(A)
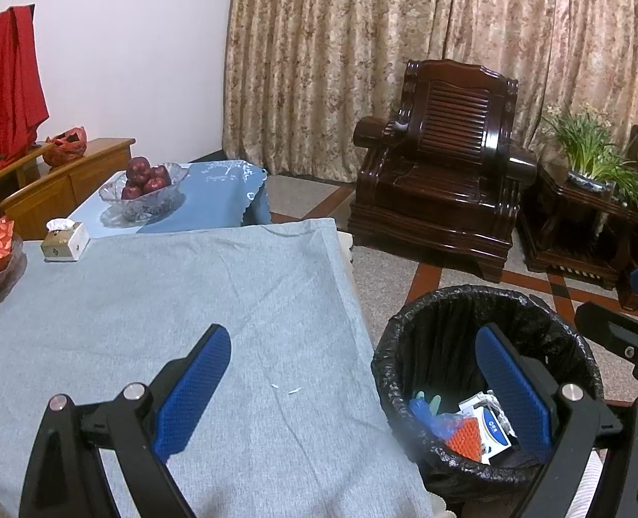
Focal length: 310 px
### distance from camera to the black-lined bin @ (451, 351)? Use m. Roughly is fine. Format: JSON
{"result_m": 0.49}

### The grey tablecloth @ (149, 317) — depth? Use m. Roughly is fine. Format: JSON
{"result_m": 0.44}

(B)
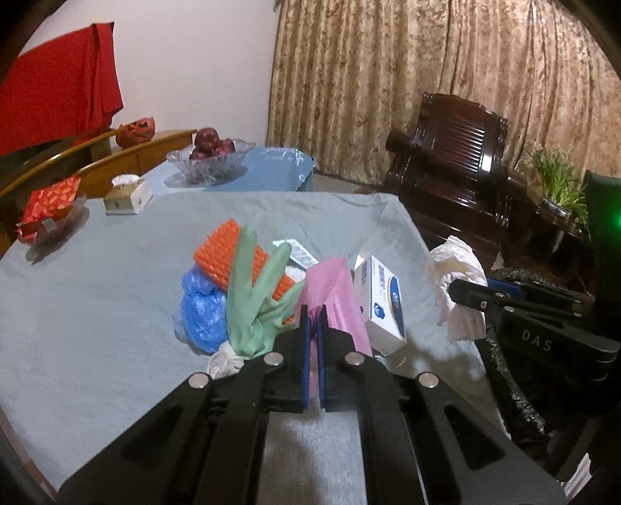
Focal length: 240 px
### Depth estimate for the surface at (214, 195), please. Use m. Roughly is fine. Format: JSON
{"result_m": 0.49}

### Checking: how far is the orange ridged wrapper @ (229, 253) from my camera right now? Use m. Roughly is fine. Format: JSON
{"result_m": 0.22}

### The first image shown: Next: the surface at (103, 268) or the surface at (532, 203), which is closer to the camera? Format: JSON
{"result": "surface at (103, 268)"}

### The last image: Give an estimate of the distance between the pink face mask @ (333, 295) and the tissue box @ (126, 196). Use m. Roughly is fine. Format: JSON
{"result_m": 0.53}

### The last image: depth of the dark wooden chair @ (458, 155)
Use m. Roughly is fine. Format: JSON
{"result_m": 1.37}

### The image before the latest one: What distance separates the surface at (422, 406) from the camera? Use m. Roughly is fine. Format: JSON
{"result_m": 0.44}

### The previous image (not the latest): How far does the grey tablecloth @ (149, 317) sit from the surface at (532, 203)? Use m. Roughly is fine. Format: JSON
{"result_m": 1.87}

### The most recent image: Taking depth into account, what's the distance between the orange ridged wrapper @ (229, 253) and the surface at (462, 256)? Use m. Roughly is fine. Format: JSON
{"result_m": 0.21}

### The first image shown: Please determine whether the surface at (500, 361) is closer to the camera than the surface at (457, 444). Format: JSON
{"result": true}

